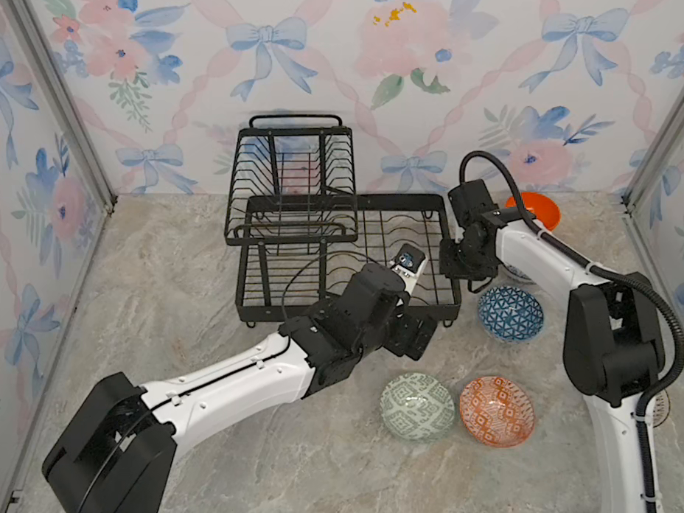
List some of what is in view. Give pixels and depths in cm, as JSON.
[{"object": "red patterned bowl", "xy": [497, 413], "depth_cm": 90.4}, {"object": "dark blue patterned bowl", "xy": [509, 314], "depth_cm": 102.2}]
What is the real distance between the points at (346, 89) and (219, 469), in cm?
71.1
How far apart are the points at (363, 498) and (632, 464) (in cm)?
38.4
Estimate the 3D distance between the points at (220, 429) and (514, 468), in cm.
54.9
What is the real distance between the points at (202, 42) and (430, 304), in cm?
62.9
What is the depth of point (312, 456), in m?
0.874
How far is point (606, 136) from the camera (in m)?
1.136
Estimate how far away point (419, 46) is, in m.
0.993
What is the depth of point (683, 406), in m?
0.926
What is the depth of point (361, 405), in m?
0.927
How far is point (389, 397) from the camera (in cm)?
90.0
